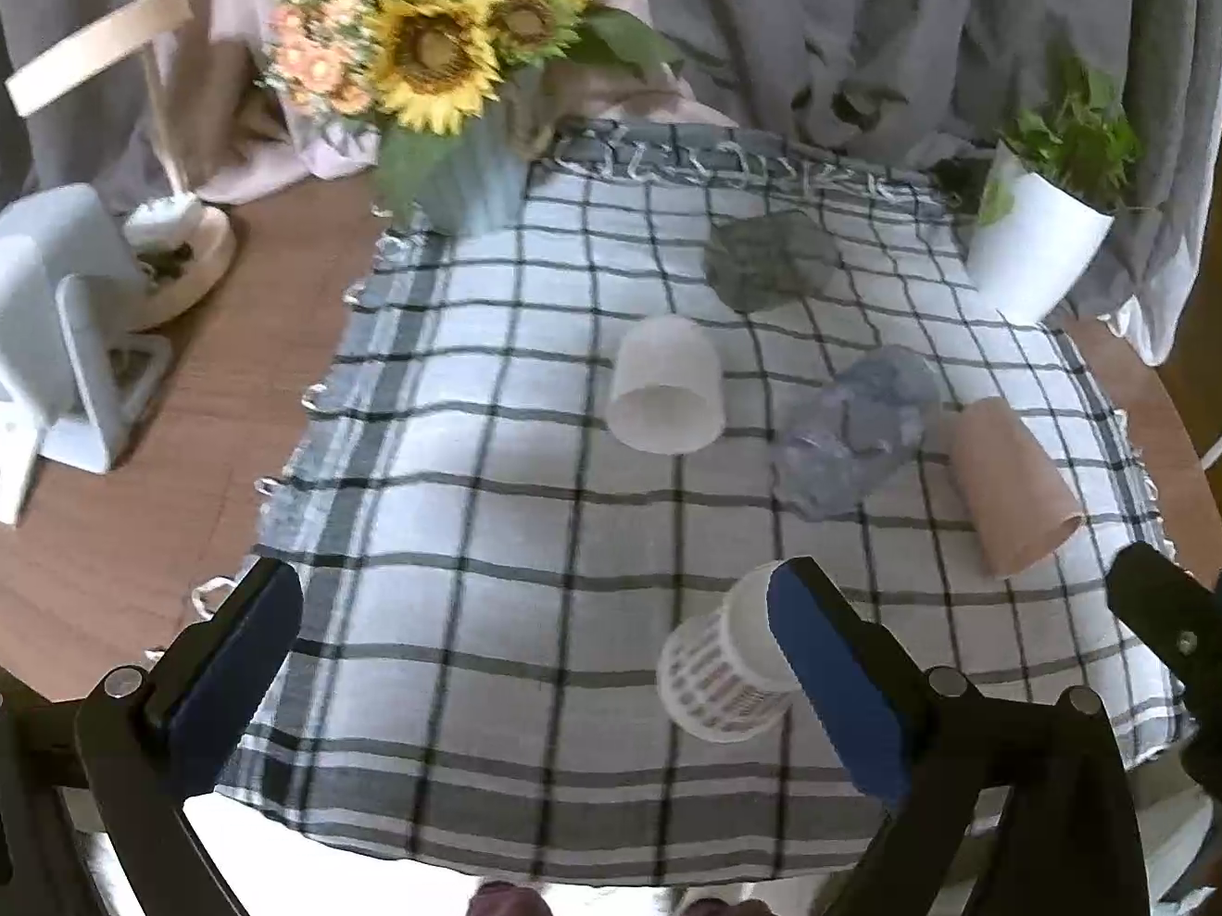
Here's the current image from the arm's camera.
If the white planter and the white cup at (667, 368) were accidentally swapped, on which side of the white cup would the white planter then be, right or left?
left

If the photo were rotated a quarter turn clockwise, would the white planter end up nearer the top or bottom?
bottom

